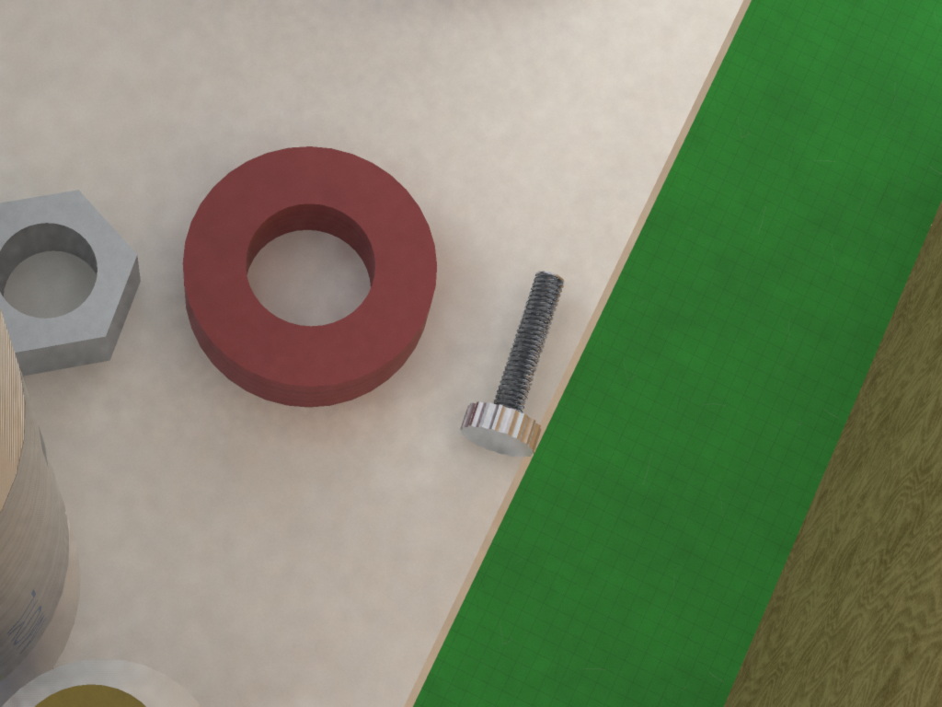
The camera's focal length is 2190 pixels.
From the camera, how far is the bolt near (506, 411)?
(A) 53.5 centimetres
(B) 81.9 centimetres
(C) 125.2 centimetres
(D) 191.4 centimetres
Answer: (A)
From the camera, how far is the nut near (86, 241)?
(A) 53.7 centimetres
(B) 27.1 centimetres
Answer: (A)
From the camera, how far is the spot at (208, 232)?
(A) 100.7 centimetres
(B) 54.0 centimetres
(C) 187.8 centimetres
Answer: (B)
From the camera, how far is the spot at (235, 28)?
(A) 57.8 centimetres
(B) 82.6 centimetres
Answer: (A)
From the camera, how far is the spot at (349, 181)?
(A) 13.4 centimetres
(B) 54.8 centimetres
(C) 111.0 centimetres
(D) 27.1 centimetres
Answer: (B)
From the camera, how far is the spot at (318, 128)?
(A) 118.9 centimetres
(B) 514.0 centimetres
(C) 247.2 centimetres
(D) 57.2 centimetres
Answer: (D)
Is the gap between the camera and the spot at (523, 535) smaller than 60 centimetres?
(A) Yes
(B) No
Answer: (B)
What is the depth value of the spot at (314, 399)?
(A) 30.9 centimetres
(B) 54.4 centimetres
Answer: (B)
